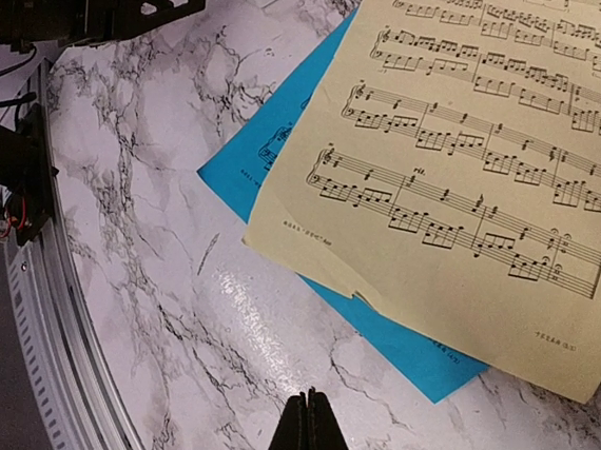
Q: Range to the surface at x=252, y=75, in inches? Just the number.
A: 10
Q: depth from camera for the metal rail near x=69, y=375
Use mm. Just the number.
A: 247
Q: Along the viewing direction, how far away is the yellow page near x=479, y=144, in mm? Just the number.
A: 176
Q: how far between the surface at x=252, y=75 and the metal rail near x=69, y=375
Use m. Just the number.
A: 0.29
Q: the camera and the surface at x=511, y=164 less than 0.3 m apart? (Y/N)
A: Y
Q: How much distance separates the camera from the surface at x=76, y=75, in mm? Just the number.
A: 362
